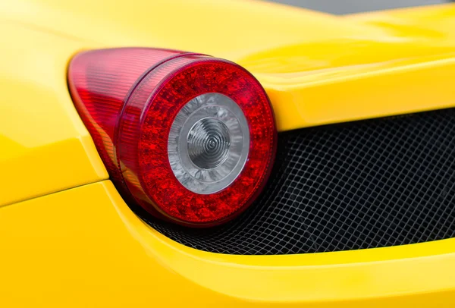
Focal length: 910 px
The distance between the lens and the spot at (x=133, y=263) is 94 cm.
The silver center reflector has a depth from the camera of 99 cm.
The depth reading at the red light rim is 96 cm.
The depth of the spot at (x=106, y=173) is 96 cm.
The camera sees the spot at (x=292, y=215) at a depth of 108 cm.
